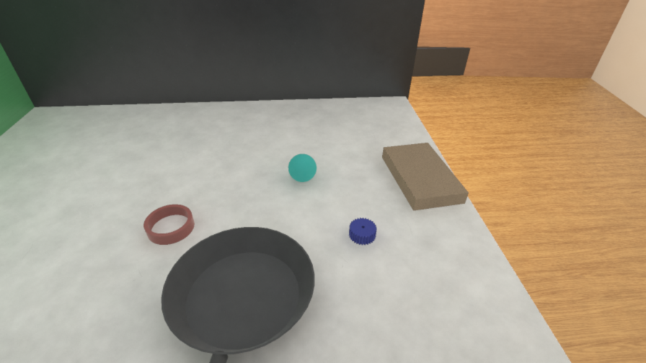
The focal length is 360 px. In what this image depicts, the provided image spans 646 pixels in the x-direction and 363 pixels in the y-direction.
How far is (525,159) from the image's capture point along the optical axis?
2.24m

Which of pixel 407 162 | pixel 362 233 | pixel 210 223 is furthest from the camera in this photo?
pixel 407 162

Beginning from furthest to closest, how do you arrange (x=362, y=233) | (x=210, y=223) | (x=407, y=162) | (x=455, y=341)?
(x=407, y=162) → (x=210, y=223) → (x=362, y=233) → (x=455, y=341)

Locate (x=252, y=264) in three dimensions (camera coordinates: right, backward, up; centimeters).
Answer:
(-12.8, -65.2, -15.1)

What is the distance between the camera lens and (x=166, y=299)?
1.816ft

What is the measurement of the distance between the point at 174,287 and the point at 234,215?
210 millimetres

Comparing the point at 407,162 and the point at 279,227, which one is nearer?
the point at 279,227

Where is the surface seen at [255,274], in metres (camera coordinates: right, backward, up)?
(-0.119, -0.635, -0.165)

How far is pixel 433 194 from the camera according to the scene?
76.6 centimetres

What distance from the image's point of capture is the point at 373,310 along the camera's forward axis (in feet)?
1.92

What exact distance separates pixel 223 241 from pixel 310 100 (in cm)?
67.0

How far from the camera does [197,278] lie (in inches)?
24.68

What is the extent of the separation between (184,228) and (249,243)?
0.14m

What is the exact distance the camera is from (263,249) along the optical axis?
67.2 cm

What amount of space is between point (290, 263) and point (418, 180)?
0.35 metres

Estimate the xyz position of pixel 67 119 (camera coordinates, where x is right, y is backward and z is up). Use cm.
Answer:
(-76.8, -107.6, 18.7)

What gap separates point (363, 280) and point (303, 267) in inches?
4.33

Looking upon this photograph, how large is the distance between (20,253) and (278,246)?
1.595 ft

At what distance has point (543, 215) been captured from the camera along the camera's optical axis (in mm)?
1841

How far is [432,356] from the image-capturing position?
0.53 metres

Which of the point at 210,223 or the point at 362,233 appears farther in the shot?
the point at 210,223

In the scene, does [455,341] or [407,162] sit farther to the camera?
[407,162]

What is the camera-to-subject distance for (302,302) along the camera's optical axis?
0.57 meters
